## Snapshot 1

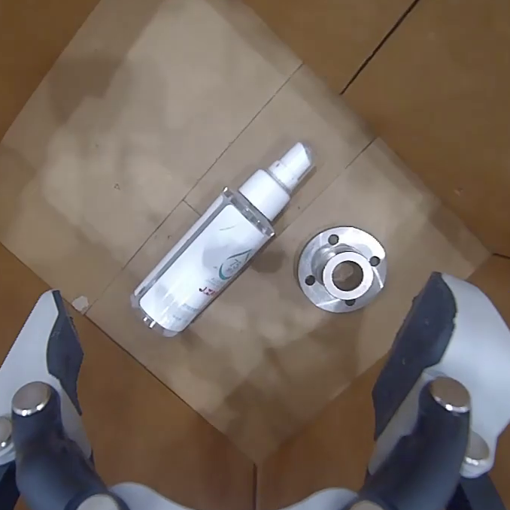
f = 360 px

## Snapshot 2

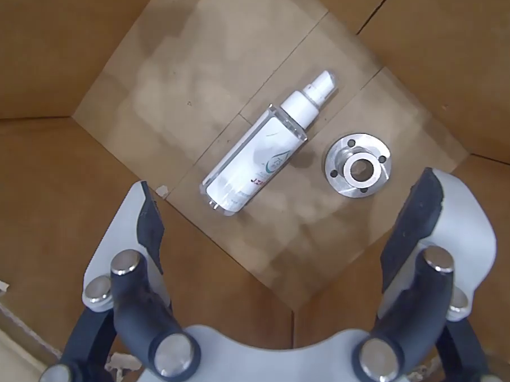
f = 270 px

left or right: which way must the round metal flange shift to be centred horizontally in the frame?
left
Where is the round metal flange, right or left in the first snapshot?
right
